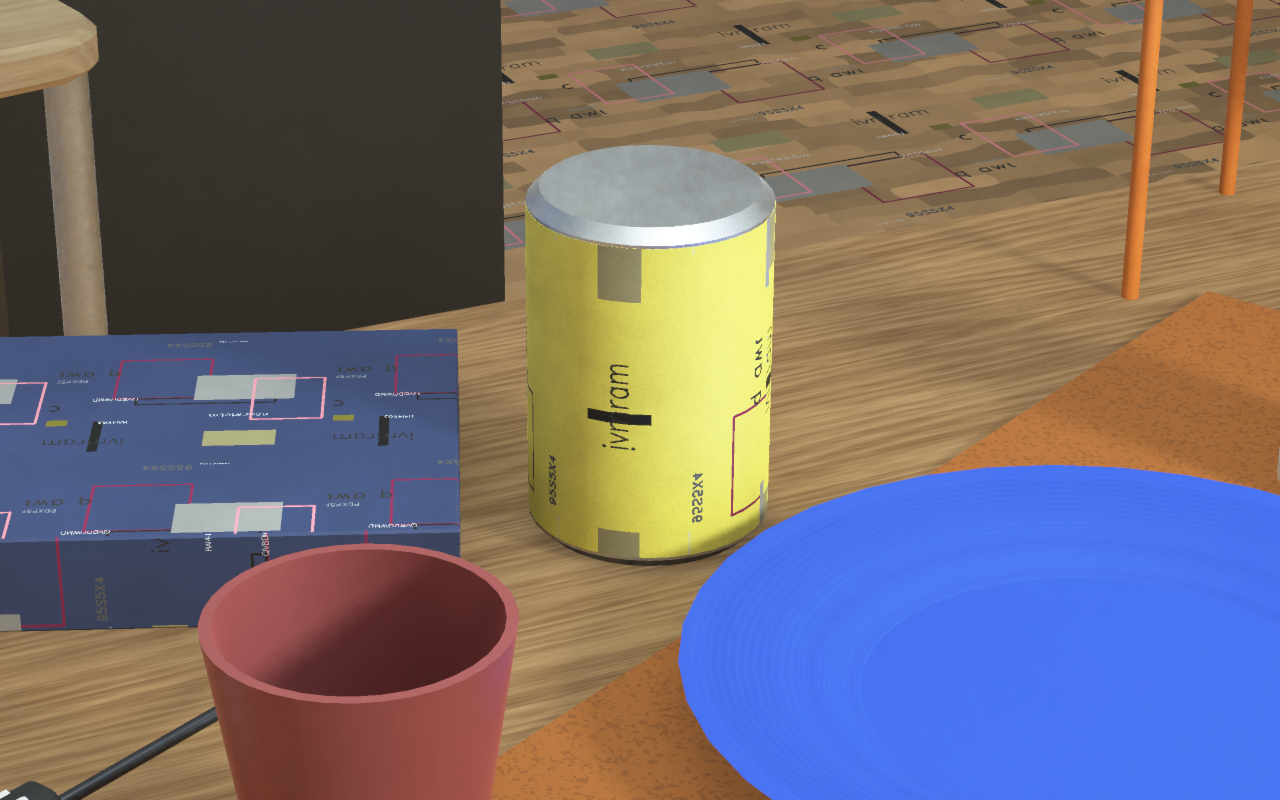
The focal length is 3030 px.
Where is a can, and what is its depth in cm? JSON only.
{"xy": [649, 352], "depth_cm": 87.6}
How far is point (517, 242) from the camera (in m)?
2.746
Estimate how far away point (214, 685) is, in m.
0.709
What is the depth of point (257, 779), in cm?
71.1
